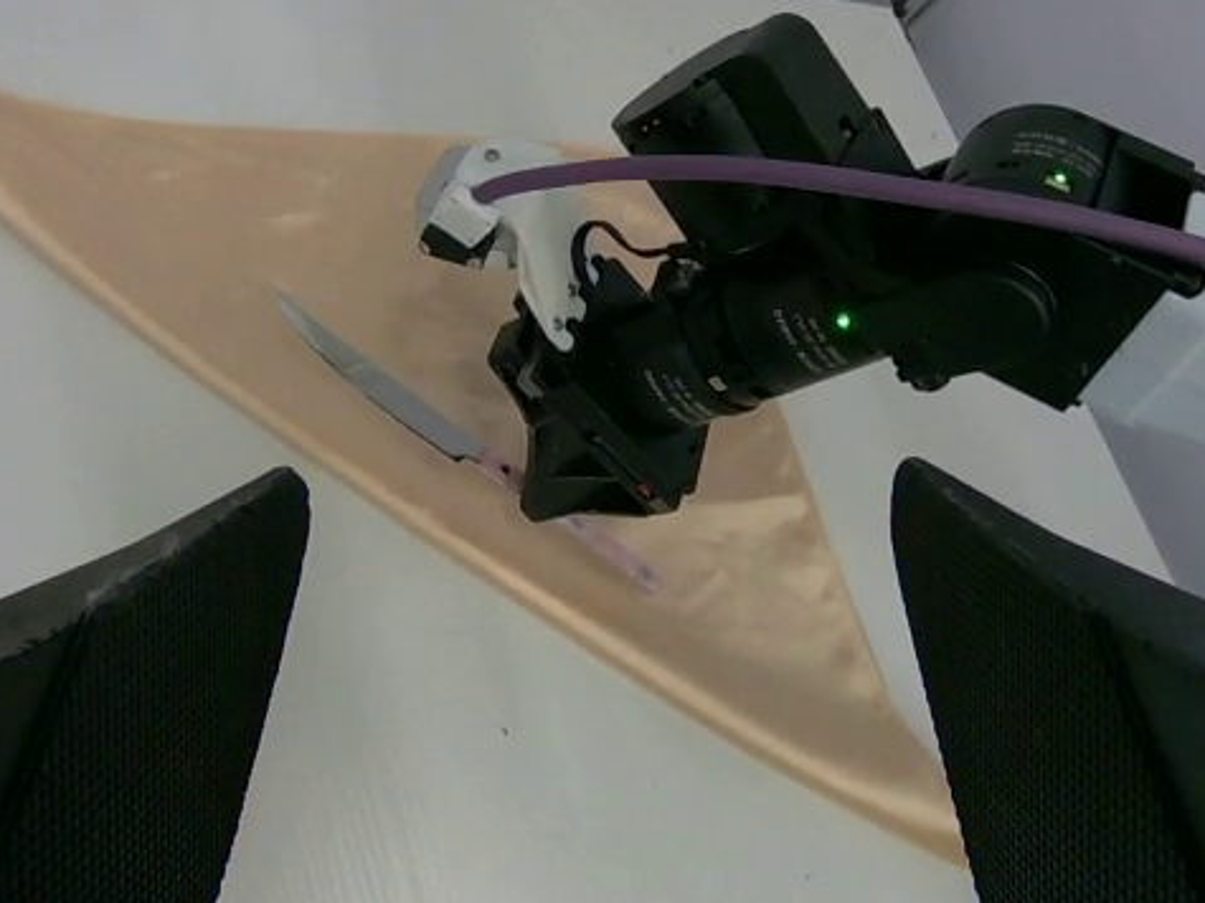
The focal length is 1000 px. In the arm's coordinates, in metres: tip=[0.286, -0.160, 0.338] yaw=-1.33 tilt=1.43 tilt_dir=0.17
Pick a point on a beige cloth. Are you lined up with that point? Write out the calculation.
Beige cloth: at (176, 221)
Going straight down, the gripper lands at: (224, 761)
Gap right in the picture ~ -0.068 m
Gap up in the picture ~ 0.241 m
Picture right, in the arm's axes = (cos(yaw), sin(yaw)) = (cos(-1.33), sin(-1.33)) = (0.238, -0.971)
Picture up, in the arm's axes = (-sin(yaw), cos(yaw)) = (0.971, 0.238)
Move = gap right * picture right + gap up * picture up = -0.068 * (0.238, -0.971) + 0.241 * (0.971, 0.238) = (0.218, 0.123) m
Target = tip + move = (0.286, -0.160) + (0.218, 0.123) = (0.504, -0.037) m
Length of the move = sqrt(0.218**2 + 0.123**2) = 0.250 m
Lined up (within 0.02 m)? 0.250 >= 0.02, so no
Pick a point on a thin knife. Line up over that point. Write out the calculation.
Thin knife: at (351, 366)
Going straight down, the gripper lands at: (224, 761)
Gap right in the picture ~ 0.027 m
Gap up in the picture ~ 0.187 m
Picture right, in the arm's axes = (cos(yaw), sin(yaw)) = (cos(-1.33), sin(-1.33)) = (0.238, -0.971)
Picture up, in the arm's axes = (-sin(yaw), cos(yaw)) = (0.971, 0.238)
Move = gap right * picture right + gap up * picture up = 0.027 * (0.238, -0.971) + 0.187 * (0.971, 0.238) = (0.188, 0.018) m
Target = tip + move = (0.286, -0.160) + (0.188, 0.018) = (0.474, -0.142) m
Length of the move = sqrt(0.188**2 + 0.018**2) = 0.189 m
Lined up already (within 0.02 m)? 0.189 >= 0.02, so no
